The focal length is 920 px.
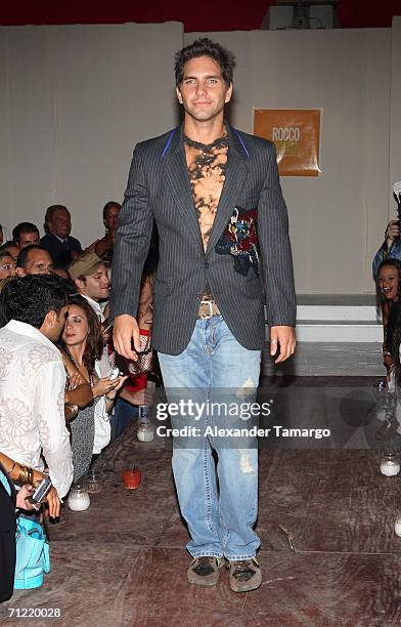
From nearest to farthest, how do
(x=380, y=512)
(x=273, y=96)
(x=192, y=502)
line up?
1. (x=192, y=502)
2. (x=380, y=512)
3. (x=273, y=96)

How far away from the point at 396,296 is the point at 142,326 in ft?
7.81

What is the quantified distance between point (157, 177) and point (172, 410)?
2.43 ft

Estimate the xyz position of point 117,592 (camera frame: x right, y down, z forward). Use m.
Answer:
(-0.27, 0.92, 3.01)

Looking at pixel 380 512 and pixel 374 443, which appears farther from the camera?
pixel 374 443

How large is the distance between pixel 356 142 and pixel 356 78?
0.71 meters

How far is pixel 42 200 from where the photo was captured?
34.4 ft

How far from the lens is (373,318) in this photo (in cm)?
934

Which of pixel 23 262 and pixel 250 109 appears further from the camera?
pixel 250 109

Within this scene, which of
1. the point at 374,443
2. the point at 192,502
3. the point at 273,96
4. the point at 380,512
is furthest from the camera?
the point at 273,96

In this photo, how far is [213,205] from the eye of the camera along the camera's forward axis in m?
2.91

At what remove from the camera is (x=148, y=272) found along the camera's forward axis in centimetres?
568

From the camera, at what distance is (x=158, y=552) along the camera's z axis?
3.36 m

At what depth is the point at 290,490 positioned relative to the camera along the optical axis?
4199 mm

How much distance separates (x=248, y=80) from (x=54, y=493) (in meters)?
8.04

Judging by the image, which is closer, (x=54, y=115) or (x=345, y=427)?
(x=345, y=427)

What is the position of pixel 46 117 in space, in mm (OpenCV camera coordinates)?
(-1752, -2229, 10414)

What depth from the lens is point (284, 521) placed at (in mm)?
3766

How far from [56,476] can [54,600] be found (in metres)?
0.48

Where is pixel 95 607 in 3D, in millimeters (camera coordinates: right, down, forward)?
(-334, 932, 2912)

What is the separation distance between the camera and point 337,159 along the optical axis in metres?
10.4

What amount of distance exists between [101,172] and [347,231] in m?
2.88

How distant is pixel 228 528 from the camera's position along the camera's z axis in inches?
118
